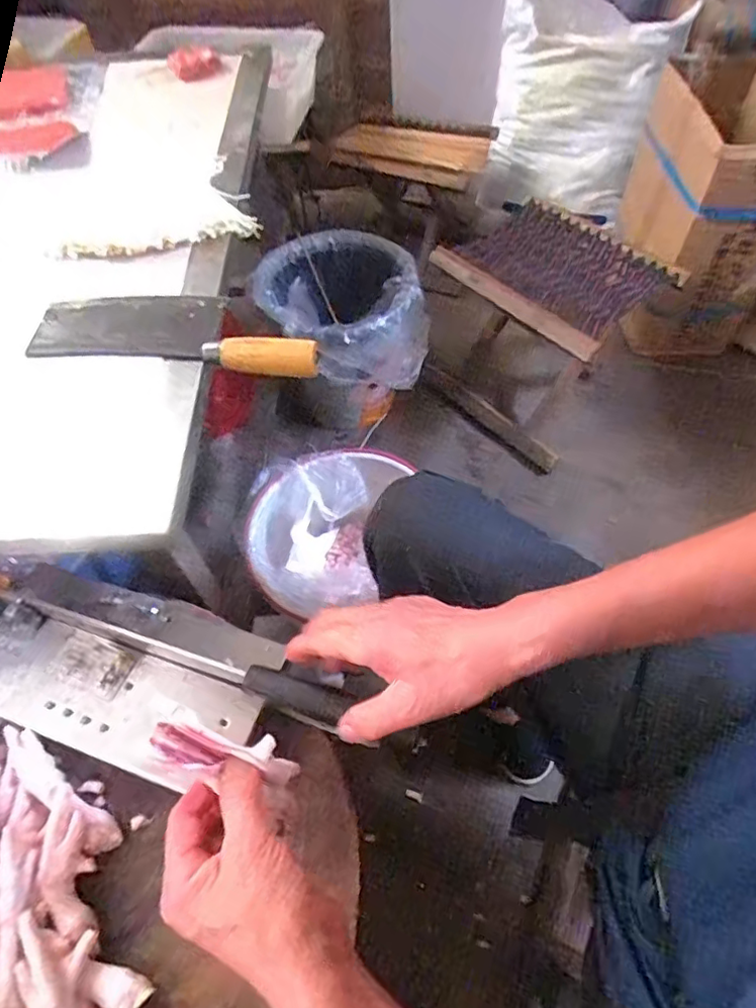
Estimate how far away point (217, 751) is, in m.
0.349
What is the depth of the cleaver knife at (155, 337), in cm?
53.1
